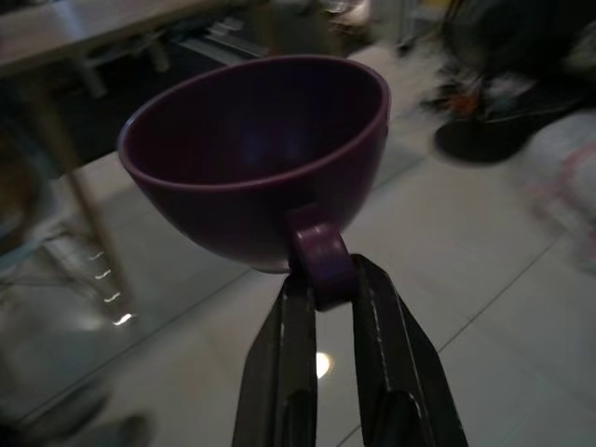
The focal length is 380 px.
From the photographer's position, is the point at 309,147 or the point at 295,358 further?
the point at 309,147

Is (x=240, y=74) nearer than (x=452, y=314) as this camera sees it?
Yes

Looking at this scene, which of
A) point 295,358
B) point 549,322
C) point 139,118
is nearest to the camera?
point 295,358

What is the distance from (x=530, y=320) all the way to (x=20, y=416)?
1.221 meters

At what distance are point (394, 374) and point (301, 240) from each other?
0.037 metres

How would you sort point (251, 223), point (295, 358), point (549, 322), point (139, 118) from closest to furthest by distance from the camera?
point (295, 358) < point (251, 223) < point (139, 118) < point (549, 322)

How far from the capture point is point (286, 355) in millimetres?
73

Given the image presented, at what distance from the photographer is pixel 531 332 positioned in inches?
34.55

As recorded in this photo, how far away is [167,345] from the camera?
96.9 centimetres

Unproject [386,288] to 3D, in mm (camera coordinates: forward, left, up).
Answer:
(90, -20, -15)

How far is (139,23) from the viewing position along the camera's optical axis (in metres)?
0.788

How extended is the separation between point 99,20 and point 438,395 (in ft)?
3.396

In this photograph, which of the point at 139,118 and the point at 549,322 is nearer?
the point at 139,118

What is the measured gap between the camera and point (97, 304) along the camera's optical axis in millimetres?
1097

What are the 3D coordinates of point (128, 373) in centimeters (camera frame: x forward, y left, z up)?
(92.7, 42.5, -36.8)

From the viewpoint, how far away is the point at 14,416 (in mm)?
895

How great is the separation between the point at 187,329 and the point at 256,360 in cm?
99.8

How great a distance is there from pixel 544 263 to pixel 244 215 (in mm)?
1118

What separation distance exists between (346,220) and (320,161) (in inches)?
1.41

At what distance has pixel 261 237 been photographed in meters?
0.109

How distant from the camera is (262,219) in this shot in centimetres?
10.3

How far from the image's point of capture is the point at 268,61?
0.170 metres

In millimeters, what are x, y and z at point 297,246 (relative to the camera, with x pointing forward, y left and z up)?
(91, 1, -5)
